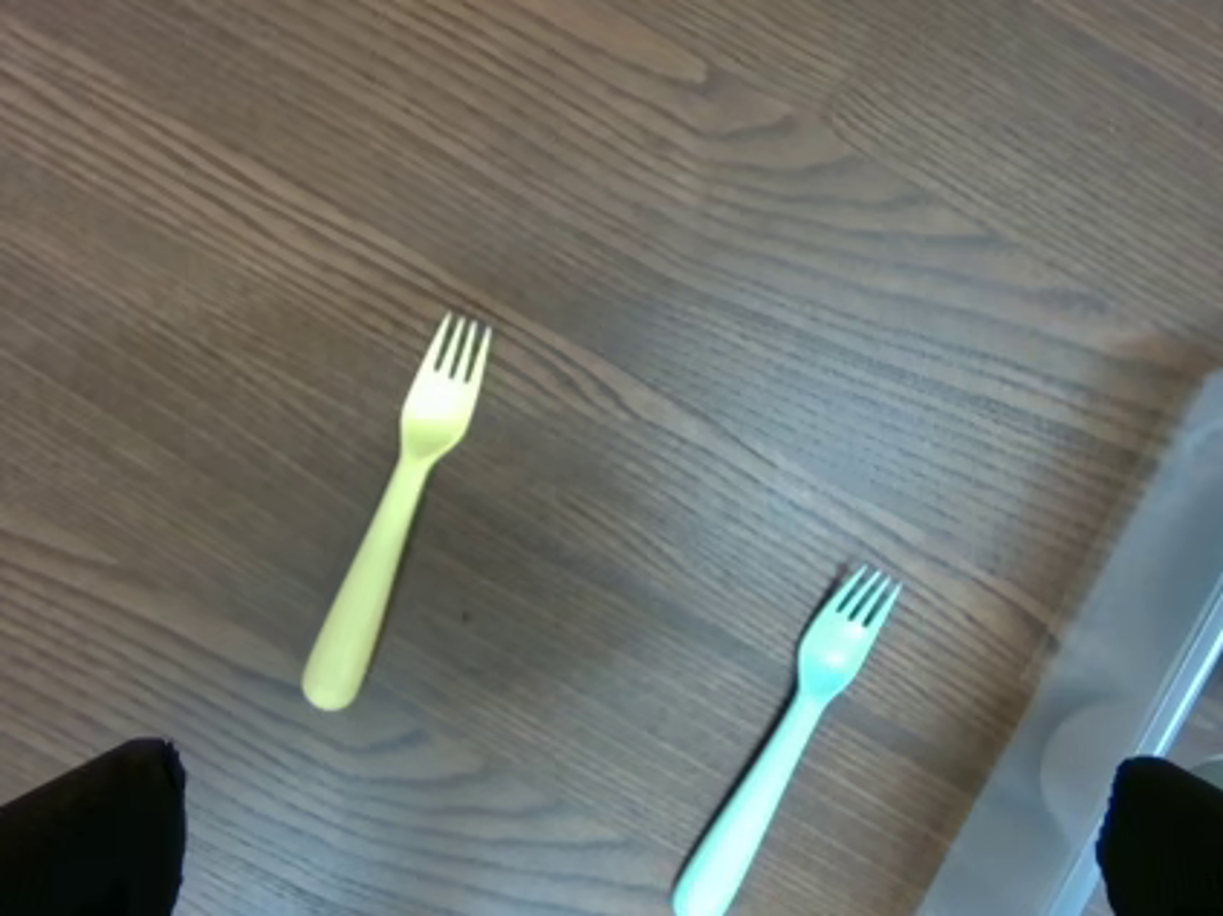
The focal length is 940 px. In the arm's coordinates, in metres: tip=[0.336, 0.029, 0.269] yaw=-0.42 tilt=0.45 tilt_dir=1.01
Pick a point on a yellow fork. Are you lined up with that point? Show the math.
Yellow fork: at (438, 405)
Spot straight below the gripper: (600, 536)
Gap right in the image ~ -0.063 m
Gap up in the image ~ 0.051 m
Image right, in the arm's axes = (cos(yaw), sin(yaw)) = (cos(-0.42), sin(-0.42)) = (0.913, -0.408)
Image up, in the arm's axes = (-sin(yaw), cos(yaw)) = (0.408, 0.913)
Move = gap right * image right + gap up * image up = -0.063 * (0.913, -0.408) + 0.051 * (0.408, 0.913) = (-0.037, 0.072) m
Target = tip + move = (0.336, 0.029) + (-0.037, 0.072) = (0.299, 0.101) m
Distance to move = sqrt((-0.037)**2 + 0.072**2) = 0.081 m
Lined up (within 0.02 m)? 0.081 >= 0.02, so no
